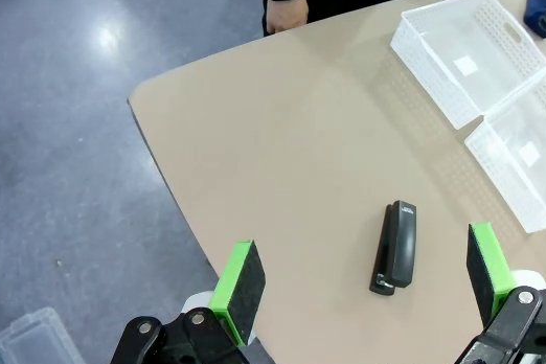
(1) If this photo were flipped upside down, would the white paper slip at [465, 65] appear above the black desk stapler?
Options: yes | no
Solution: no
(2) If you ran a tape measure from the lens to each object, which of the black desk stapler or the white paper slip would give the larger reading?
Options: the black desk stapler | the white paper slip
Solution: the white paper slip
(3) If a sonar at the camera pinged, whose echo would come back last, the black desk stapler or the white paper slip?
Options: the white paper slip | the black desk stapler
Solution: the white paper slip
